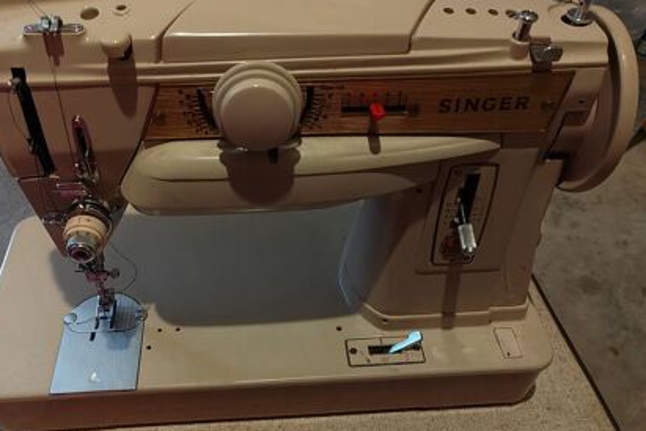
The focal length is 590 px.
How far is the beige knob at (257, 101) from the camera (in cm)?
26.9
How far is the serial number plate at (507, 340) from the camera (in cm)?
38.2
